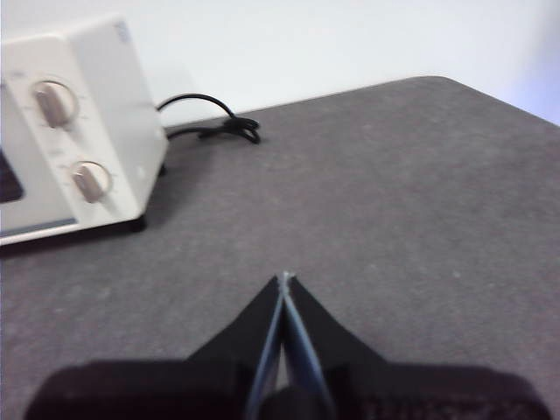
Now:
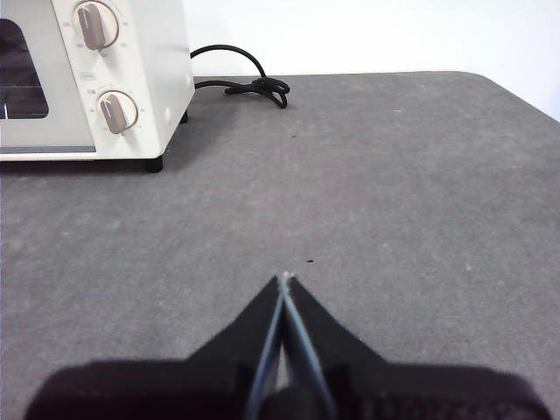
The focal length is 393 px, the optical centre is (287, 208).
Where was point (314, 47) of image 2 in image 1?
[277, 79]
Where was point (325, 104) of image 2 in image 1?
[297, 132]
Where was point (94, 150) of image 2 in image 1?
[75, 221]
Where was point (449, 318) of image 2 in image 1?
[444, 330]
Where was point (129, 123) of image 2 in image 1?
[103, 190]
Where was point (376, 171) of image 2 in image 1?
[354, 192]
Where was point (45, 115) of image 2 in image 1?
[20, 197]
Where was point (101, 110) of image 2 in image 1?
[75, 183]
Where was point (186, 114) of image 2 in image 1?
[163, 166]
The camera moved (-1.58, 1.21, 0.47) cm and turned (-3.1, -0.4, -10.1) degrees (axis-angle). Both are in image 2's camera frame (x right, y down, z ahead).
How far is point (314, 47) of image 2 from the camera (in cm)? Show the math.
Same point in image 1: (277, 79)
Lens distortion: small
With the camera's turn undone = (277, 79) rotated by (3.1, 0.4, 10.1) degrees = (305, 56)
Shift in x = 305 − 314 = -9 px, too small to triangulate
Depth by eye ≈ 72.9 cm
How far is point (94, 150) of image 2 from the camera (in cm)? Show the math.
Same point in image 1: (75, 221)
Lens distortion: small
With the camera's turn undone = (75, 221) rotated by (3.1, 0.4, 10.1) degrees = (81, 163)
Shift in x = 81 − 94 = -13 px
Pixels from centre = 81 − 287 = -206 px
Depth = (focal length × move right − pixels from centre × move ahead) / shift = (393 × (-1.58) − (-206) × 0.47) / (-13) = (-620.94 − (-96.82)) / (-13) = -524.12 / (-13) = 40.3 cm
